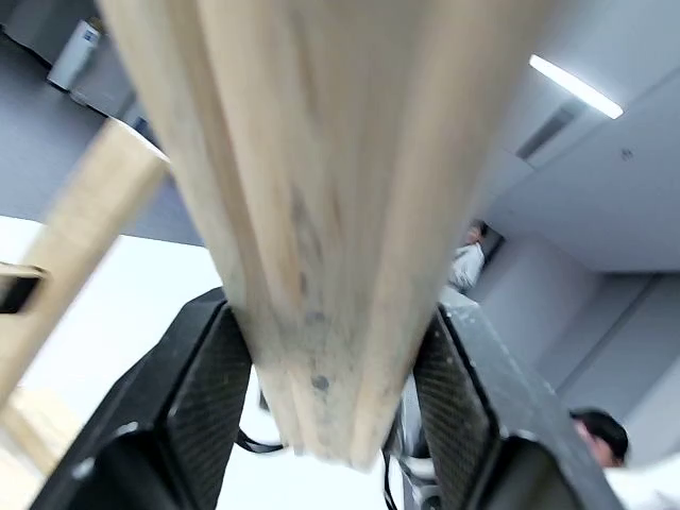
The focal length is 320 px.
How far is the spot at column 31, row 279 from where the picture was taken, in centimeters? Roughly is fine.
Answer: 17 centimeters
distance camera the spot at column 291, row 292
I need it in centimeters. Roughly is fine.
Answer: 6 centimeters
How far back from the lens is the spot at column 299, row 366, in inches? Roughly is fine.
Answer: 3 inches
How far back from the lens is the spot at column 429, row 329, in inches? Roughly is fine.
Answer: 3 inches
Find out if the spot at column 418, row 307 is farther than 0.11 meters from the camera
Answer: no
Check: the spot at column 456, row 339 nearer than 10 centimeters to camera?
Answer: yes
